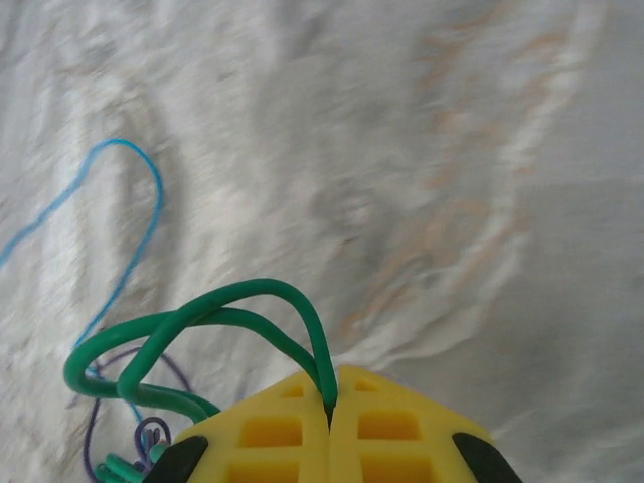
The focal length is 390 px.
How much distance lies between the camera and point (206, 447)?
6.0cm

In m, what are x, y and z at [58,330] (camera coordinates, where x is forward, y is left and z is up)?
(0.209, 0.142, -0.048)

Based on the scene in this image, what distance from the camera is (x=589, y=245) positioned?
9.1 cm

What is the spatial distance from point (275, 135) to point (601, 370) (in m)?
0.114

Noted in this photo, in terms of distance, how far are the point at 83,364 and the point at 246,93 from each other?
10.3cm

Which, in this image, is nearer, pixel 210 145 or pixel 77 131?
pixel 210 145

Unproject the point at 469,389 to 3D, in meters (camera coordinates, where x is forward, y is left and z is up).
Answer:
(0.106, -0.039, -0.040)

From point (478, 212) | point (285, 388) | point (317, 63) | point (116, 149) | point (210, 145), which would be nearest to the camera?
point (285, 388)

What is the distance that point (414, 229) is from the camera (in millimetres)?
112

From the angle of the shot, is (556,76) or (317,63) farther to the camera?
(317,63)

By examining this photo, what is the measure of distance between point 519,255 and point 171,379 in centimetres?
14.2

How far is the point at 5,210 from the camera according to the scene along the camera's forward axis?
0.770ft

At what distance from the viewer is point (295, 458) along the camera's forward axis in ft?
0.188

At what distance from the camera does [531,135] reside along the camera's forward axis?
0.097 metres

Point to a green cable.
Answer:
[219, 319]

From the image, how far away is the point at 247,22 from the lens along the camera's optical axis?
0.457 ft

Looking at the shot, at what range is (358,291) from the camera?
0.121 meters

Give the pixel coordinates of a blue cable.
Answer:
(148,233)

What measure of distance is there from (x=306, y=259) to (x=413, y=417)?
0.227 ft
